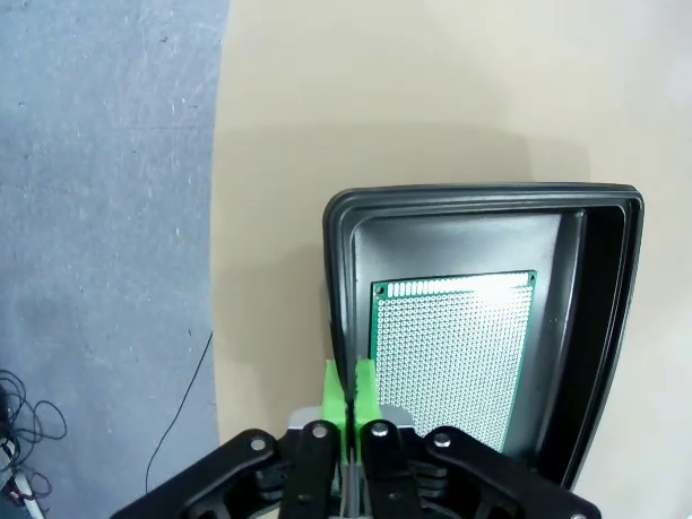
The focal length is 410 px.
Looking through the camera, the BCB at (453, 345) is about 16.0cm away.
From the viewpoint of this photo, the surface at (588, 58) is 17.6cm away.
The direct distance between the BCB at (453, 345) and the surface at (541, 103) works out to 12.4cm.
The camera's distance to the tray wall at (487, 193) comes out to 12.2cm.
